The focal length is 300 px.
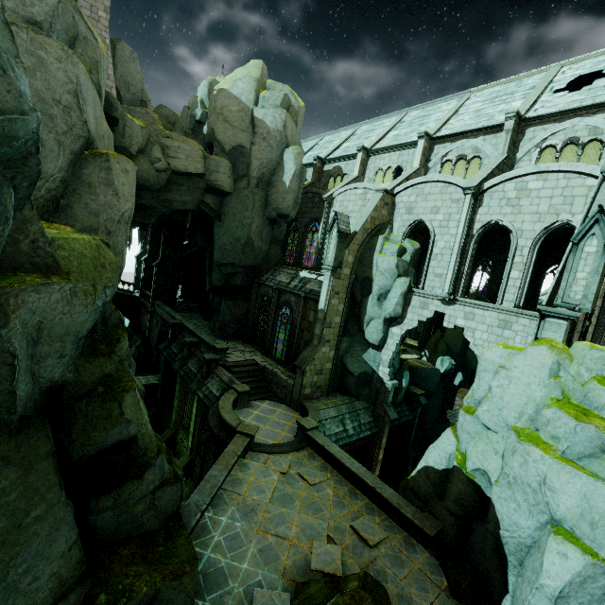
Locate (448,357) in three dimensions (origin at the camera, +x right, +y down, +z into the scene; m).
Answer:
(14.78, 5.60, 30.61)

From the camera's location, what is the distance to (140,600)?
7.18 metres

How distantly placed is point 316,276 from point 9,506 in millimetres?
19232

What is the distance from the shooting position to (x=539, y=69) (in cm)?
2205

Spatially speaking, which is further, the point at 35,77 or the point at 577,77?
the point at 577,77

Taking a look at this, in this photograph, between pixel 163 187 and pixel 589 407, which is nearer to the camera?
pixel 589 407

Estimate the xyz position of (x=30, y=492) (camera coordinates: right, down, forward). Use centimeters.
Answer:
(-571, 398, 635)

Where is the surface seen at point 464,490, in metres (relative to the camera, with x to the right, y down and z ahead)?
(6.00, 6.94, 11.20)

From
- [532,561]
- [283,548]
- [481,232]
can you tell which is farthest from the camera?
[481,232]

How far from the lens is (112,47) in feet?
86.1

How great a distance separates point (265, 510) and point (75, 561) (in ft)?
20.4

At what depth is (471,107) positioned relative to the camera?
77.7ft

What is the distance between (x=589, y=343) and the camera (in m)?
9.83

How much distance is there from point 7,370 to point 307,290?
1752 cm

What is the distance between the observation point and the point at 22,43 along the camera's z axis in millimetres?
8305

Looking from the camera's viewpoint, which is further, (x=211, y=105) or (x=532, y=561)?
(x=211, y=105)

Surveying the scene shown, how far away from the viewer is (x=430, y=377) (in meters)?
28.3

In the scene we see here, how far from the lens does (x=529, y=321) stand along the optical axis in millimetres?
14922

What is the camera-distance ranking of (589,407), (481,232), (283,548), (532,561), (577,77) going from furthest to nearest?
(577,77)
(481,232)
(283,548)
(589,407)
(532,561)

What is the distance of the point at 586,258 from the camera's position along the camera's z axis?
10203 millimetres

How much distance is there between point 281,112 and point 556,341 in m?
23.6

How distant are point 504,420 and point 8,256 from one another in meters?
15.0

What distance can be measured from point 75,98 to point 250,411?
654 inches
